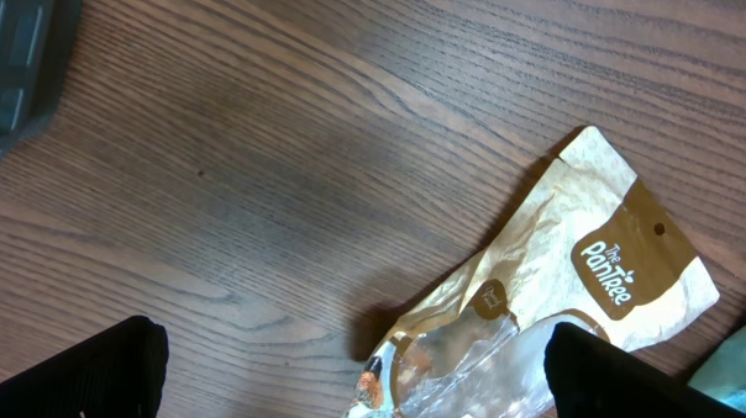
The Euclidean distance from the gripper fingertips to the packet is 19 cm.
